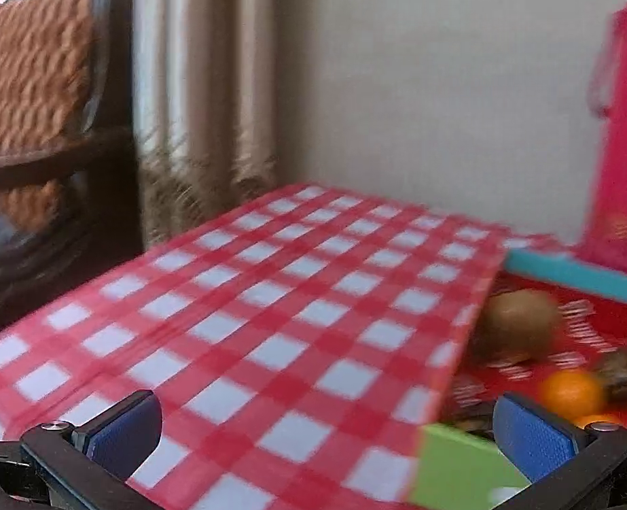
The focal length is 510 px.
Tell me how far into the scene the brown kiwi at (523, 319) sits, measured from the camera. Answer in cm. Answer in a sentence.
The range from the camera to the brown kiwi at (523, 319) is 32.3 centimeters.

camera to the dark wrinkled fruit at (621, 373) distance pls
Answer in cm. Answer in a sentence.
The range from the camera to the dark wrinkled fruit at (621, 373) is 28.2 centimeters.

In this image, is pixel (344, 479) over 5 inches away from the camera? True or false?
true

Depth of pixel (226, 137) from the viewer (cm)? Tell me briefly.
Pixel (226, 137) is at a depth of 71.7 centimeters.

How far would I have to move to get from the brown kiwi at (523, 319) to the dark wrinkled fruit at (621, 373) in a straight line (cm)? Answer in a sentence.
Between the brown kiwi at (523, 319) and the dark wrinkled fruit at (621, 373), the distance is 7.9 centimeters.

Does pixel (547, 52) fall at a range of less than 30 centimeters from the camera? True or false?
false

